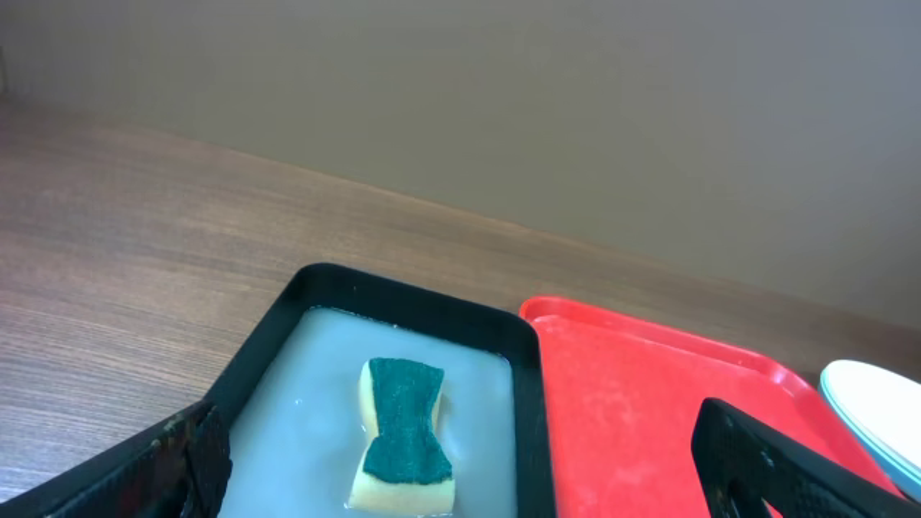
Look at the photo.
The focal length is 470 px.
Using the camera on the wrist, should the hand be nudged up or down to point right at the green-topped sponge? Down.
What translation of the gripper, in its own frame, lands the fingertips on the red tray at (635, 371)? Right 15.5 cm; down 19.9 cm; forward 25.8 cm.
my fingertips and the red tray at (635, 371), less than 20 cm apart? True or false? False.
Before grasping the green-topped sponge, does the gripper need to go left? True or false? True.
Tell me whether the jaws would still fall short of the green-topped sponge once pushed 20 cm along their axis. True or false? False.
